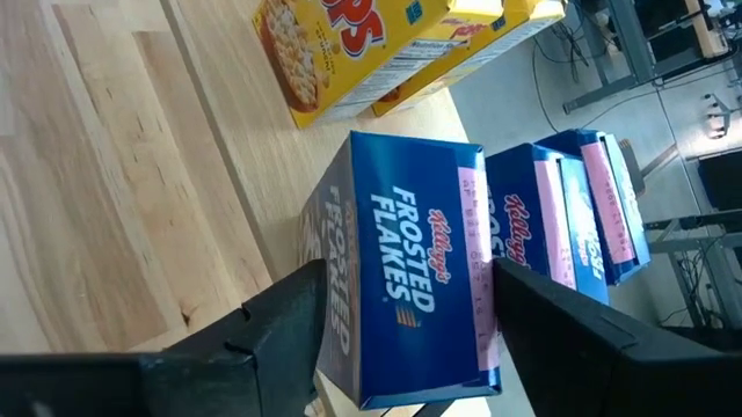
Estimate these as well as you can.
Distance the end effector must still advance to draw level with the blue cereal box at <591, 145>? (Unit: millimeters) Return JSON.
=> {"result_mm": 73}
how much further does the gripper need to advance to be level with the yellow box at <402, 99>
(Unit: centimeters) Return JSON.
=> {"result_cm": 15.5}
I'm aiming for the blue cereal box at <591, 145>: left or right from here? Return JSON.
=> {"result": "right"}
